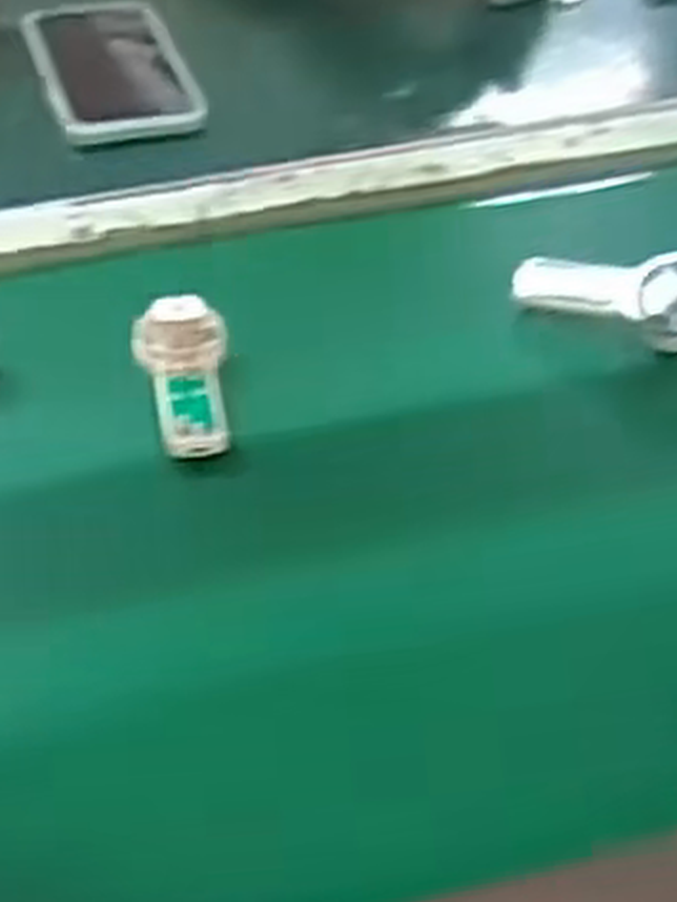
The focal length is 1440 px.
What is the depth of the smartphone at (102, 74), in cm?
84.7
